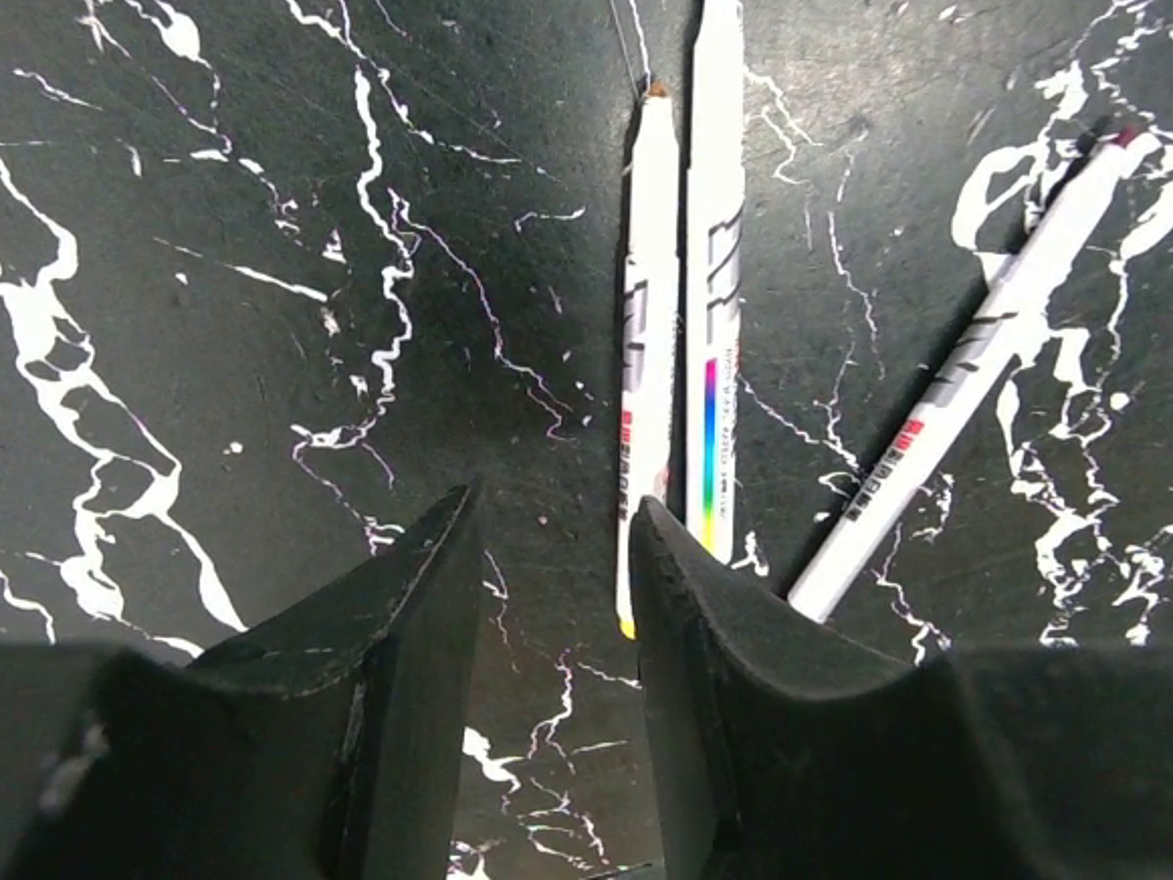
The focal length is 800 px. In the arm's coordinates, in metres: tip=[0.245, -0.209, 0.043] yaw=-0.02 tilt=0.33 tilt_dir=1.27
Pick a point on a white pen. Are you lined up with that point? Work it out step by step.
White pen: pixel (1032, 275)
Going straight down, the gripper lands at: (544, 423)
Gap right in the image ≈ 0.095 m
Gap up in the image ≈ 0.035 m
Image right, in the arm's axes = (cos(yaw), sin(yaw)) = (cos(-0.02), sin(-0.02)) = (1.000, -0.020)
Image up, in the arm's axes = (-sin(yaw), cos(yaw)) = (0.020, 1.000)
Move = gap right × image right + gap up × image up = 0.095 × (1.000, -0.020) + 0.035 × (0.020, 1.000) = (0.096, 0.033) m
New position = tip + move = (0.245, -0.209) + (0.096, 0.033) = (0.341, -0.176) m
Length of the move = √(0.096² + 0.033²) = 0.102 m
Lined up (within 0.02 m)? 0.102 ≥ 0.02, so no
